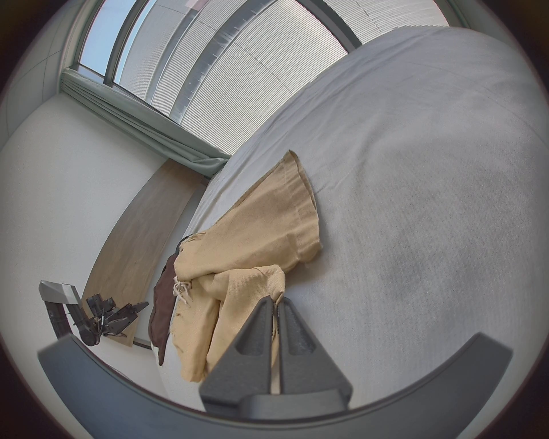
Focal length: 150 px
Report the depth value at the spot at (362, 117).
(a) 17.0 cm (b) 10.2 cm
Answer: a
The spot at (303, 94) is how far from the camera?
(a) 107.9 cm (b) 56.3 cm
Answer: b
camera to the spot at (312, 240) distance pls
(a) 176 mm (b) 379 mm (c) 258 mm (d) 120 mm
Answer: d
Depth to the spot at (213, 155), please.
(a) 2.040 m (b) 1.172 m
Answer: b
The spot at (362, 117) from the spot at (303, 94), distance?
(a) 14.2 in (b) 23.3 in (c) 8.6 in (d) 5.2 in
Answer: b
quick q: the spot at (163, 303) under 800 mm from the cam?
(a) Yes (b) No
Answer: a
